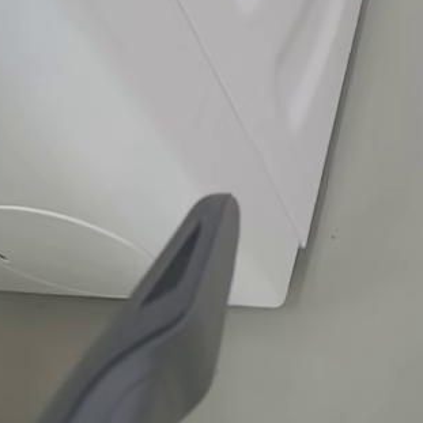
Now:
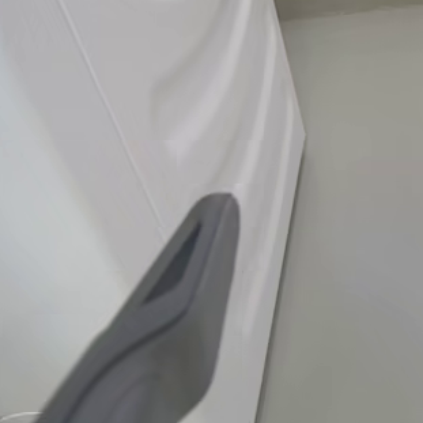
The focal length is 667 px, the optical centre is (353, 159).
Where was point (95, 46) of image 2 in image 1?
out of view
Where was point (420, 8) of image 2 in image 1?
out of view
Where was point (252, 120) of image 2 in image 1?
out of view
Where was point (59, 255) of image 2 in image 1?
out of view
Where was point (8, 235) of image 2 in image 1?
out of view
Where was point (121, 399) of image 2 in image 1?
on the gripper
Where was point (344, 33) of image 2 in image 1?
out of view
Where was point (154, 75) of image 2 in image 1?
out of view
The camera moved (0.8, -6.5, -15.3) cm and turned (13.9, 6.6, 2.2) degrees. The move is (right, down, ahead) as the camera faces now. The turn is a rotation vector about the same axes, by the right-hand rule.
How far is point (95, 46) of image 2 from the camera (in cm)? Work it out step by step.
In image 1: out of view, so can't triangulate
Depth by eye: about 34.0 cm
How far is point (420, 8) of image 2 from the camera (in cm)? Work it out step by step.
In image 1: out of view, so can't triangulate
Depth by eye: about 111.9 cm
